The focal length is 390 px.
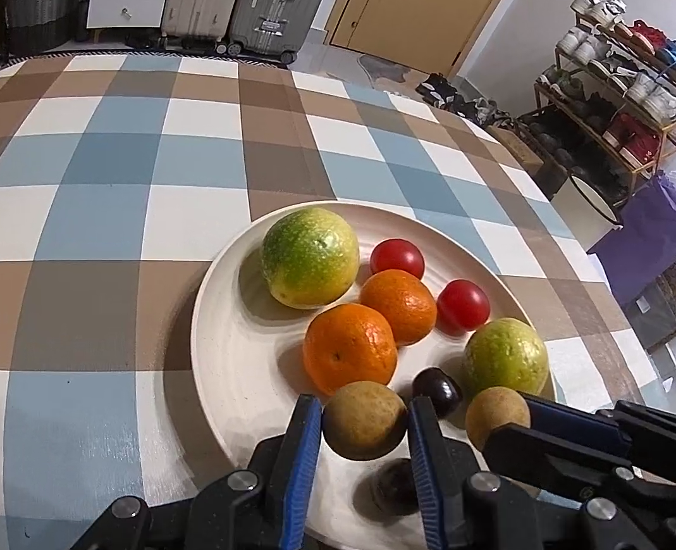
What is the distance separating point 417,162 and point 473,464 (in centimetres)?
32.5

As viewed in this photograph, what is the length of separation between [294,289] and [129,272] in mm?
90

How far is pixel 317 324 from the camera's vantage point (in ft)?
0.535

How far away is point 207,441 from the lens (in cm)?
14.4

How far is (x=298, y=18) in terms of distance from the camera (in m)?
1.412

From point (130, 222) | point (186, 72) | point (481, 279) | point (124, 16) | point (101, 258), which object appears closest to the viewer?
point (101, 258)

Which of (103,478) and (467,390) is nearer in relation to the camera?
(103,478)

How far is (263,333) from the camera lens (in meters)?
0.182

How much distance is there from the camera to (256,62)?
1.490m

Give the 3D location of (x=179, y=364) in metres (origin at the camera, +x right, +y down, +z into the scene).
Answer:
(-0.072, 0.039, 0.162)

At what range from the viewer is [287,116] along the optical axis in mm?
340

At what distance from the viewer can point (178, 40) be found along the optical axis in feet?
4.477

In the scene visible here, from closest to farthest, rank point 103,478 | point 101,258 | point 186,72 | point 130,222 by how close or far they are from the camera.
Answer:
point 103,478 → point 101,258 → point 130,222 → point 186,72

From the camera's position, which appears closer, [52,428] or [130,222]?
[52,428]

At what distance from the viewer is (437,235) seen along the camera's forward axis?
247 mm

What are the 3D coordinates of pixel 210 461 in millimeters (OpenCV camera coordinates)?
(-53, 74, 139)

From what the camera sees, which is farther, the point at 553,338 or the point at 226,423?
the point at 553,338

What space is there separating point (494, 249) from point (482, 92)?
2327 millimetres

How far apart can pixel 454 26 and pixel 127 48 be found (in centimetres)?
187.8

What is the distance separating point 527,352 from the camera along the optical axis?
171 millimetres

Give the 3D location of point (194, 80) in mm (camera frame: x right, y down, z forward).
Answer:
(-145, -196, 336)

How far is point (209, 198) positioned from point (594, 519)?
0.246 meters

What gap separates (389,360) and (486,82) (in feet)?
8.274
